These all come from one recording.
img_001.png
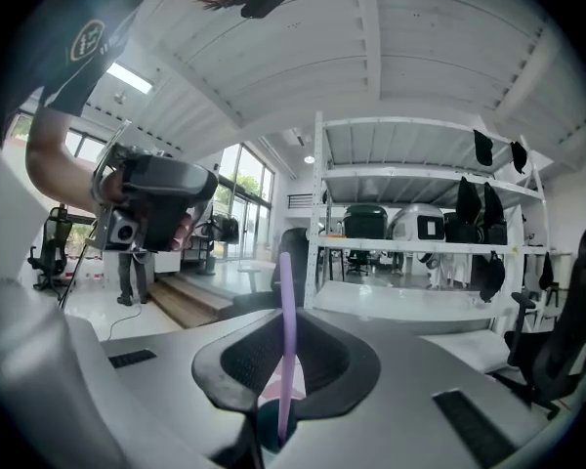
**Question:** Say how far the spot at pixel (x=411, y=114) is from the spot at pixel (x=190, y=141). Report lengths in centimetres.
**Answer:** 370 cm

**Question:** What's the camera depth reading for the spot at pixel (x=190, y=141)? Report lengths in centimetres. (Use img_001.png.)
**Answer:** I'd say 235 cm.

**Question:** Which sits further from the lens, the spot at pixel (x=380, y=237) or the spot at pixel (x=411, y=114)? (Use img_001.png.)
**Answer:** Farther: the spot at pixel (x=411, y=114)

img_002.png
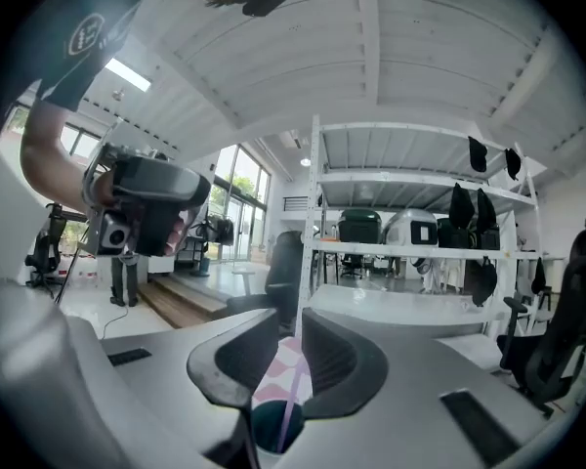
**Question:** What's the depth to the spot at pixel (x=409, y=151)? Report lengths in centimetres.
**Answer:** 96 cm, roughly.

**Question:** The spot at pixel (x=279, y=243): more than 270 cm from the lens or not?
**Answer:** nope

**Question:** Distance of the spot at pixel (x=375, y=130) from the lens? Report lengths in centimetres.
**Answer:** That's 83 cm.

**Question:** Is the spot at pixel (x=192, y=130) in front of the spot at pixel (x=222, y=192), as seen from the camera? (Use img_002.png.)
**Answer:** yep

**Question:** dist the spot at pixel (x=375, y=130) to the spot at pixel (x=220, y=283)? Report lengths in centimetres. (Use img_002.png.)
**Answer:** I get 285 cm.

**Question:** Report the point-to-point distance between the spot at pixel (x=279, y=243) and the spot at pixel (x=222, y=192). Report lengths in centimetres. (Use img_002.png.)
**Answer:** Just about 391 cm.

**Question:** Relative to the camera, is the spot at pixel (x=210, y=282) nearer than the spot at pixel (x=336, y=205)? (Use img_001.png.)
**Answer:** nope

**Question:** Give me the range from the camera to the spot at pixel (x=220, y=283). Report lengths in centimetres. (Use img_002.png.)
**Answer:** Depth: 233 cm.

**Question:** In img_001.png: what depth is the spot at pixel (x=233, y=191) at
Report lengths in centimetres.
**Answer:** Its depth is about 467 cm.

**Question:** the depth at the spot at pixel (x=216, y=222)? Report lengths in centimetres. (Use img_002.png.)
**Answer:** 377 cm from the camera.

